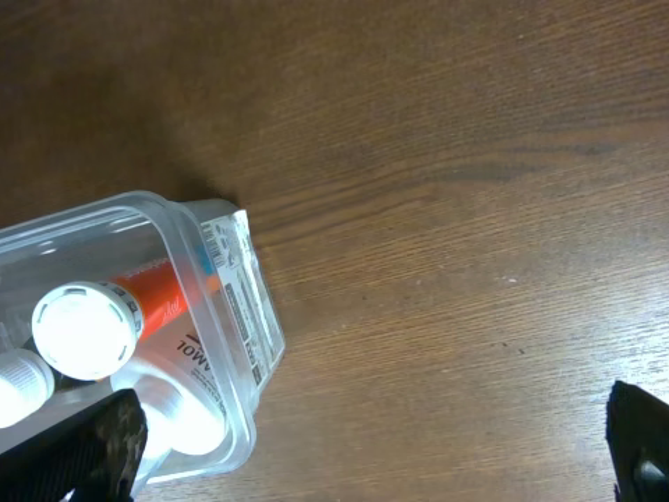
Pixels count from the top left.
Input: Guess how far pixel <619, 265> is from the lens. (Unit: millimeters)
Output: 252 mm
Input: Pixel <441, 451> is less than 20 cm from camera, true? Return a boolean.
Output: false
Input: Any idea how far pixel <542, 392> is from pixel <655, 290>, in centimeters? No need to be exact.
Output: 9 cm
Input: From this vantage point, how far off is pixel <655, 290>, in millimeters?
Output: 251 mm
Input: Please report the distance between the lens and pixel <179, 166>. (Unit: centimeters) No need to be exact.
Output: 29 cm
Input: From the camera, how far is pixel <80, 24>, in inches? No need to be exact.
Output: 11 in
